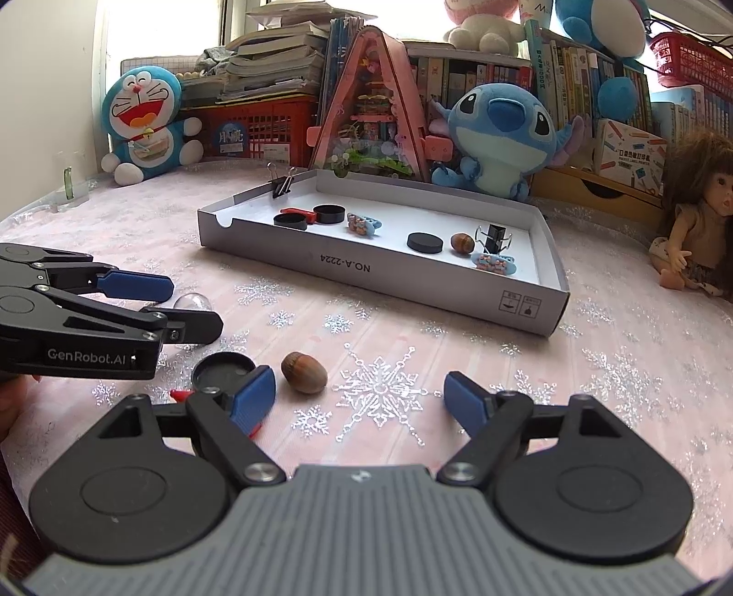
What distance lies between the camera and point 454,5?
46.6 centimetres

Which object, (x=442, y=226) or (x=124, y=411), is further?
(x=442, y=226)

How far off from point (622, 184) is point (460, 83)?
0.318 m

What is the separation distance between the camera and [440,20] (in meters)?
0.543

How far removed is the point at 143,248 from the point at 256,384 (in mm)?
259

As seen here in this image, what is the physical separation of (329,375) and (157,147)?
2.076 feet

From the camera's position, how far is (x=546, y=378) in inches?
6.85

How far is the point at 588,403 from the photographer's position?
0.077 meters

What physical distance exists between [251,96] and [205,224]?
40.5 cm

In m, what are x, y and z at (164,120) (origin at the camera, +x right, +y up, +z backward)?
(-0.393, 0.339, -0.536)

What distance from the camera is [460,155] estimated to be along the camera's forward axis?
433mm

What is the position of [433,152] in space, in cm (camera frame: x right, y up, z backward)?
(9.9, 19.2, -43.9)

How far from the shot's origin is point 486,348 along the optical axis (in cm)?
19.6

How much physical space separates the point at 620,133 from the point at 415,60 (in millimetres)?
358

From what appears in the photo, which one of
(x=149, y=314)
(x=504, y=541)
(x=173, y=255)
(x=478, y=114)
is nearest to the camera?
(x=504, y=541)

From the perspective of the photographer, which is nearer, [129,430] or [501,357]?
[129,430]

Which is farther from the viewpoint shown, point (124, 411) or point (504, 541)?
point (124, 411)

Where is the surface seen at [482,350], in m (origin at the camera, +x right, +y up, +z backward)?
(0.073, -0.036, -0.195)

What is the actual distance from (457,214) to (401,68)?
0.223m

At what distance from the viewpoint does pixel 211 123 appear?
0.611m

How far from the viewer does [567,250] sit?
1.131ft

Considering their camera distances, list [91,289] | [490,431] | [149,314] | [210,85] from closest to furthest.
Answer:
[490,431]
[149,314]
[91,289]
[210,85]

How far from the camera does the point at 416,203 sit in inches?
16.60
